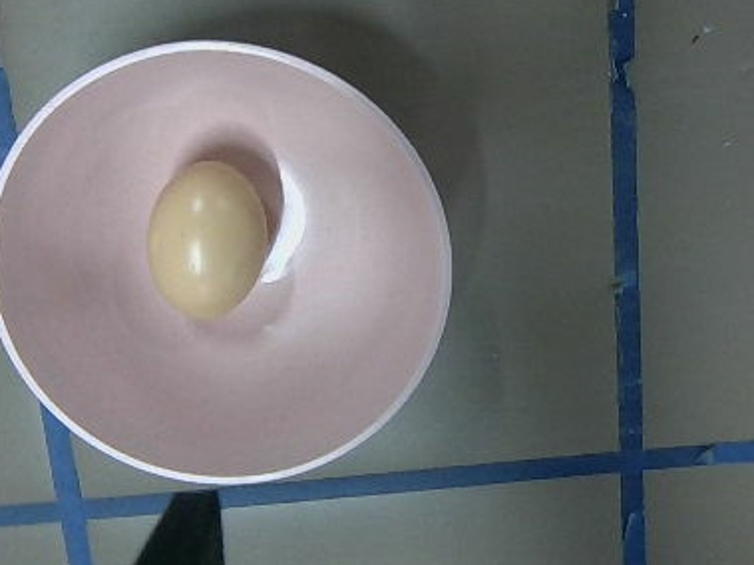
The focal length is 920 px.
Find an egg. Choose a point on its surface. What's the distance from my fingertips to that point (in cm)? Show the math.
Where the fingertips would meet: pixel (496, 513), depth ≈ 16.0 cm
Egg: pixel (209, 233), depth ≈ 32.4 cm
Ahead = object depth − fingertip depth = 32.4 − 16.0 = 16.4 cm
Right of the fingertips ≈ -8.8 cm
Down from the fingertips ≈ -3.9 cm
Straight-line distance = √(ahead² + right² + down²) = √(16.4² + (-8.8)² + (-3.9)²) = 19.0 cm
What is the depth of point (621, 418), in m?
0.393
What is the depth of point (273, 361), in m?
0.355
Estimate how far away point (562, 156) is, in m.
0.365
